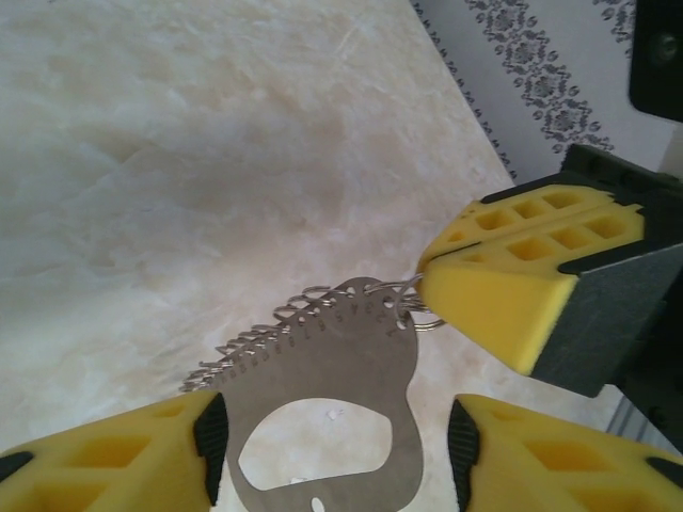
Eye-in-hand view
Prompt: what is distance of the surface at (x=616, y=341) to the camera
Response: About 0.121 metres

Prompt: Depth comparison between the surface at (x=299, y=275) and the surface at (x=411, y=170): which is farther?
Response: The surface at (x=411, y=170)

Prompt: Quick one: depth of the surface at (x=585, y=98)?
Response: About 0.587 metres

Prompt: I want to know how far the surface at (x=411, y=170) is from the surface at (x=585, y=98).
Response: About 0.318 metres

